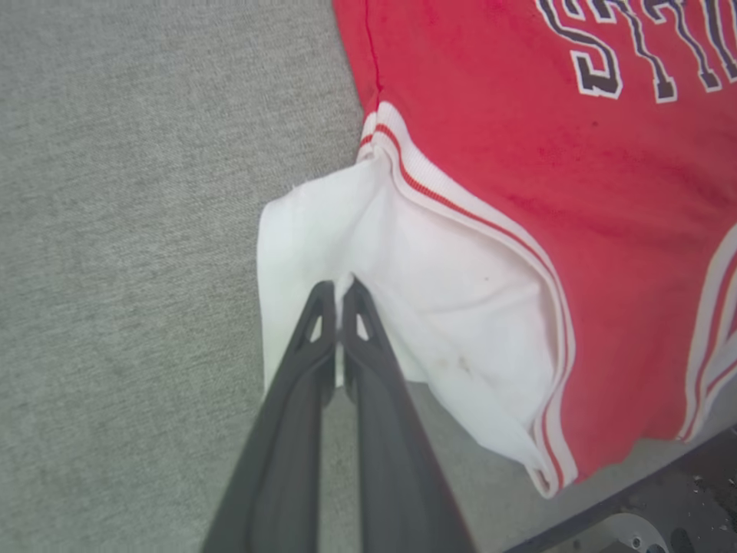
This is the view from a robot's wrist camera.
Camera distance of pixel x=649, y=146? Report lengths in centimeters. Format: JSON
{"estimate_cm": 16.3}
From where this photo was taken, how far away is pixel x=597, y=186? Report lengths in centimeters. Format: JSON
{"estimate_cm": 15.7}
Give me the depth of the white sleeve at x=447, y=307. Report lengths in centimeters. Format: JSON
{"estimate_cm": 13.9}
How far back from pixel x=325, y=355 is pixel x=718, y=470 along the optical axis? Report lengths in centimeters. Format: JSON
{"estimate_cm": 29.1}
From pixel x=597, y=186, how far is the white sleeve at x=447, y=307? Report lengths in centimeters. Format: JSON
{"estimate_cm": 8.4}
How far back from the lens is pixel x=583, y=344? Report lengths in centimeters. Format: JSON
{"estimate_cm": 14.7}
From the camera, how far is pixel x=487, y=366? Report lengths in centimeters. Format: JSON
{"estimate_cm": 13.8}
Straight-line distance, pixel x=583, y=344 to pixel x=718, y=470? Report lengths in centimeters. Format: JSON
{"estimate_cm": 38.3}
